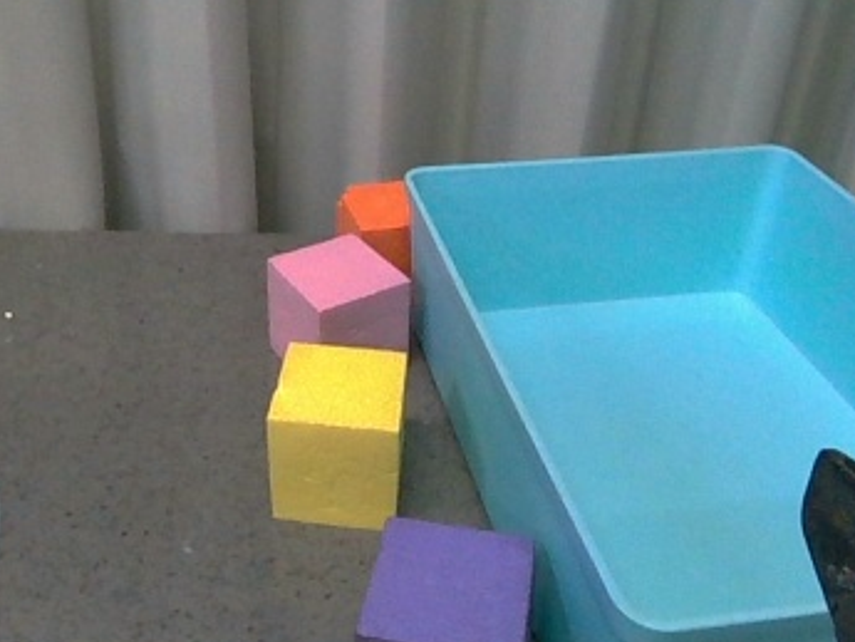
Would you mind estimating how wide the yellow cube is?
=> Roughly 5.9 cm.
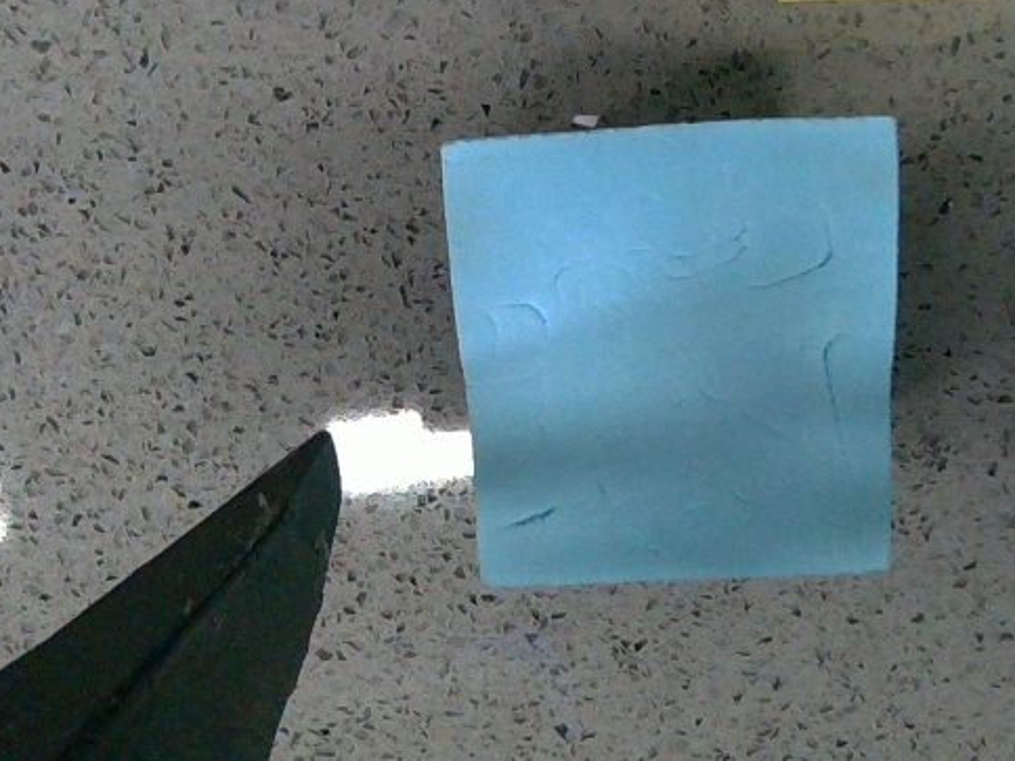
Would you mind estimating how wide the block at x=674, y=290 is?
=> Roughly 5.5 cm.
